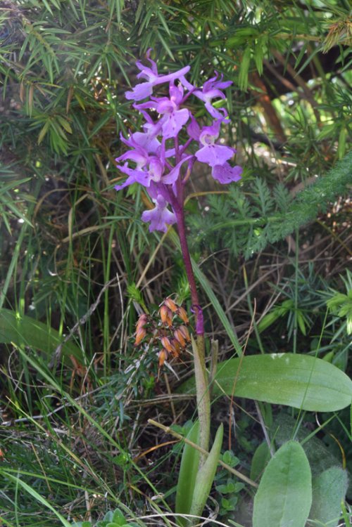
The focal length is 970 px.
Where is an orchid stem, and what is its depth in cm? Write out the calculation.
Pixel: (196, 343)
Opposite edges: (181, 206), (205, 459)
Span in the image = sqrt((205 - 181)^2 + (459 - 206)^2) = 254 px
Real span ≈ 10.1 cm
Depth = focal length * real span / span in the image = 970 * 10.1 / 254 = 38.6 cm
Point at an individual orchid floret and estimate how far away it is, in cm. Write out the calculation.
Pixel: (151, 79)
Opposite edges: (125, 93), (189, 66)
Span in the image = sqrt((189 - 125)^2 + (93 - 66)^2) = 69 px
Real span ≈ 2.7 cm
Depth = focal length * real span / span in the image = 970 * 2.7 / 69 = 38.0 cm
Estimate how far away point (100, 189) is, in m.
0.501
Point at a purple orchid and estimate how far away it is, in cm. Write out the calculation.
Pixel: (176, 150)
Opposite edges: (148, 51), (197, 334)
Span in the image = sqrt((197 - 148)^2 + (334 - 51)^2) = 287 px
Real span ≈ 11.1 cm
Depth = focal length * real span / span in the image = 970 * 11.1 / 287 = 37.5 cm
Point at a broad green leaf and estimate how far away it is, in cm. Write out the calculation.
Pixel: (206, 475)
Opposite edges: (197, 522), (222, 423)
Span in the image = sqrt((222 - 197)^2 + (522 - 423)^2) = 102 px
Real span ≈ 4.0 cm
Depth = focal length * real span / span in the image = 970 * 4.0 / 102 = 38.0 cm
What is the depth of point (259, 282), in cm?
49.4
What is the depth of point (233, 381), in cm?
42.3
